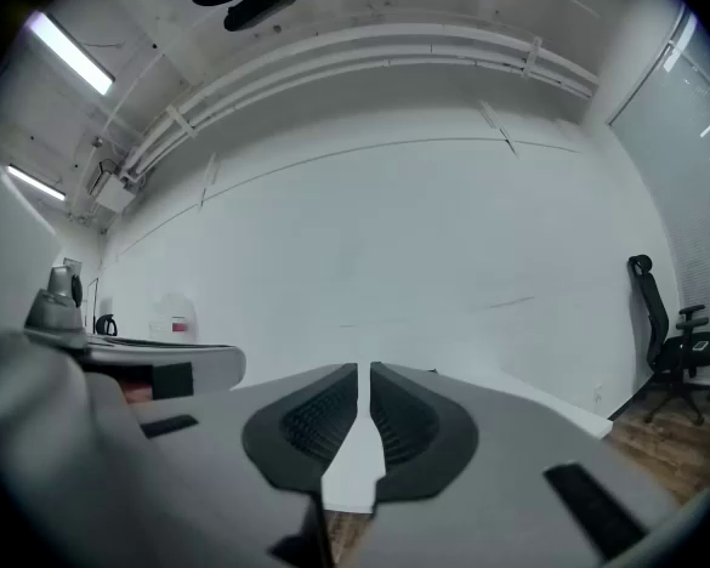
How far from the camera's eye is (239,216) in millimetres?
1091

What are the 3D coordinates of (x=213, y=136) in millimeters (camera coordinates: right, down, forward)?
(-1488, -1493, 1293)

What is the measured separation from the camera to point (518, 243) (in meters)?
0.734

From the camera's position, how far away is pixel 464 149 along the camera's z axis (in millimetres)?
875

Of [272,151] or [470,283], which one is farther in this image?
[272,151]

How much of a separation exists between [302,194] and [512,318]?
1307 millimetres

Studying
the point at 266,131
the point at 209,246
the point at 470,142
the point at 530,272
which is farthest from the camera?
the point at 266,131

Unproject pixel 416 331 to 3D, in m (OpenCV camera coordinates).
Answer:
(0.272, 0.214, 0.776)

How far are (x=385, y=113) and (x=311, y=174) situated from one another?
763mm

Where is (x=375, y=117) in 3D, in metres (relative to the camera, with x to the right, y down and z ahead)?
(0.142, -1.225, 1.050)

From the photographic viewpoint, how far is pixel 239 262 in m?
1.021

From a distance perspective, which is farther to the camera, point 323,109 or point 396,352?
point 323,109

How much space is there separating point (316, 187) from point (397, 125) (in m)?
0.736

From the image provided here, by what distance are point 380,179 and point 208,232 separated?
1276 millimetres

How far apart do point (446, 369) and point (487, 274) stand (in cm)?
47.7

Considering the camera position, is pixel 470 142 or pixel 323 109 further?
pixel 323 109

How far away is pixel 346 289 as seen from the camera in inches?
34.16

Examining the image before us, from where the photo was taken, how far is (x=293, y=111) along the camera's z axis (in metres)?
1.202

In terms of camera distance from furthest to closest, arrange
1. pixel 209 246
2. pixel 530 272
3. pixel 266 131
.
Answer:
pixel 266 131 → pixel 209 246 → pixel 530 272

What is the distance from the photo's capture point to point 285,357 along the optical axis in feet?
2.855

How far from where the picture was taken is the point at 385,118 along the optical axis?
1033 mm

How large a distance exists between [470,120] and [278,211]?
150.9 centimetres

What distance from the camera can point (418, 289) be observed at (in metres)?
0.804
